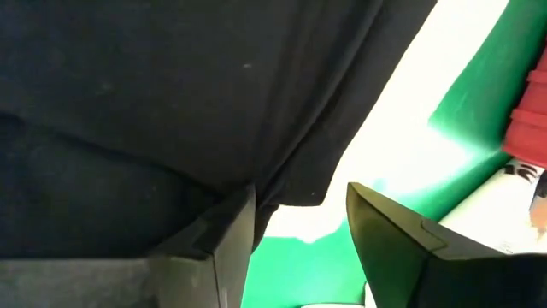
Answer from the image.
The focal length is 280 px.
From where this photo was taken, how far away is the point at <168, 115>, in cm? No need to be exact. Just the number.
10

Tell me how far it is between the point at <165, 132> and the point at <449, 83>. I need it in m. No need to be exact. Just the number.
0.19

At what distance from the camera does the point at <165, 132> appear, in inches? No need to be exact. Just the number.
4

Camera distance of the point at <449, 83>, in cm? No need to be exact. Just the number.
19

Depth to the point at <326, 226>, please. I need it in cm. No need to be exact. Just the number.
18

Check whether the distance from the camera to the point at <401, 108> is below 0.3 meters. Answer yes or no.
Yes

